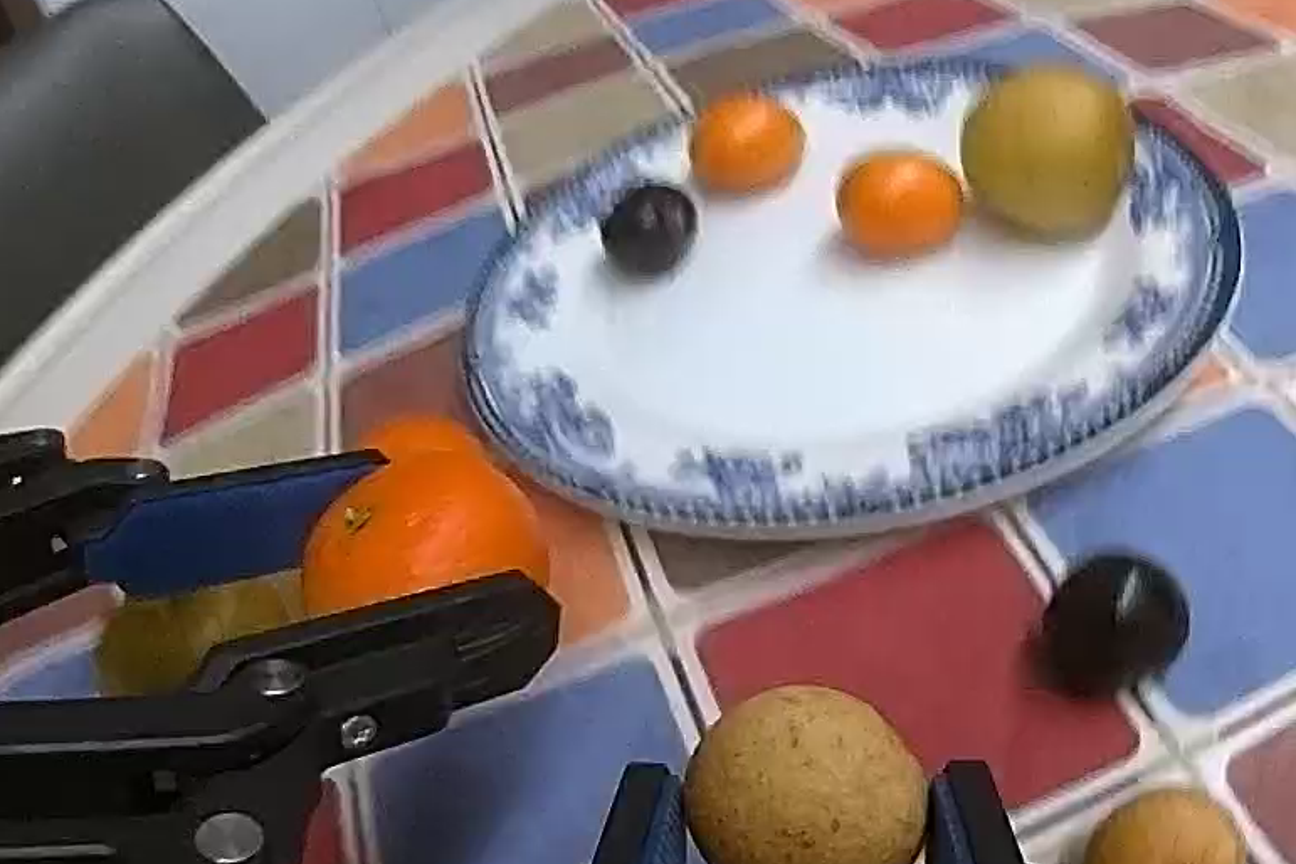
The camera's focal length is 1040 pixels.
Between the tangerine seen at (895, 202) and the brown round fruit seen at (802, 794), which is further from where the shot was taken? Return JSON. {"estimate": "tangerine"}
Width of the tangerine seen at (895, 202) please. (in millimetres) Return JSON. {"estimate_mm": 34}
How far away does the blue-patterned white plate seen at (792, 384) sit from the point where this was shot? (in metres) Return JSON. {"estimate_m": 0.255}
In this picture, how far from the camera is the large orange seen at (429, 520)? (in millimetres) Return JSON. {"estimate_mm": 140}
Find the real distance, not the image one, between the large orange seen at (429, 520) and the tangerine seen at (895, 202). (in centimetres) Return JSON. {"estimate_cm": 17.2}
